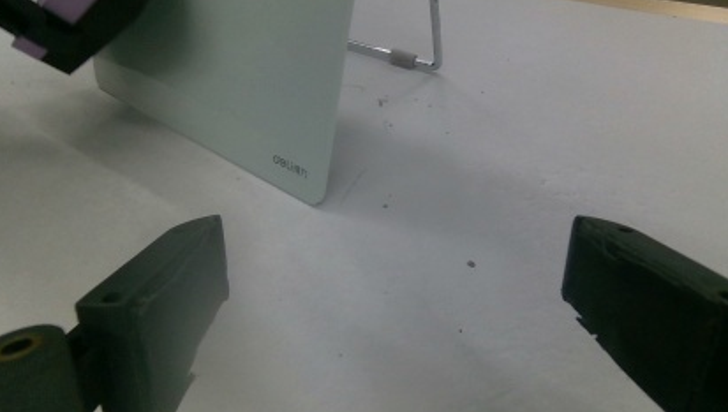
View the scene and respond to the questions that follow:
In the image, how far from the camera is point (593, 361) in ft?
0.411

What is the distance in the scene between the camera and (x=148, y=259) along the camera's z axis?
7.1 centimetres

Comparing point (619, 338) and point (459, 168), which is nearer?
point (619, 338)

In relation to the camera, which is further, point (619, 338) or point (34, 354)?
point (619, 338)

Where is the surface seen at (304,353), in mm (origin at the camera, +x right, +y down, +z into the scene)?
(-20, 50, 131)

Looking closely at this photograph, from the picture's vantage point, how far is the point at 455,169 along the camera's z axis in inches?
7.62

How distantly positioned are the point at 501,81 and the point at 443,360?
193mm

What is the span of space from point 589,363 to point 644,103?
0.591 ft

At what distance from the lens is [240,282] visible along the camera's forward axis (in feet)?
0.497

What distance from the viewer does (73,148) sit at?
0.718 feet

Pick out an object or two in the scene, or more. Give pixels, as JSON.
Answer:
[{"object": "bent wire stand", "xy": [438, 46]}, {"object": "eraser", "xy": [66, 7]}]

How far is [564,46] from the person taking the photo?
0.282m

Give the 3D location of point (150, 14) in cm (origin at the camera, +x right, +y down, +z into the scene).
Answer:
(-11.6, -10.4, 20.5)

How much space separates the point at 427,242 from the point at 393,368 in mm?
55

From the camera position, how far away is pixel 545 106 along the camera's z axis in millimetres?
231

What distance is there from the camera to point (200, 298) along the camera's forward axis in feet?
0.256

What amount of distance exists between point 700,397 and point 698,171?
6.74 inches

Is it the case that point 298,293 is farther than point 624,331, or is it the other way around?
point 298,293
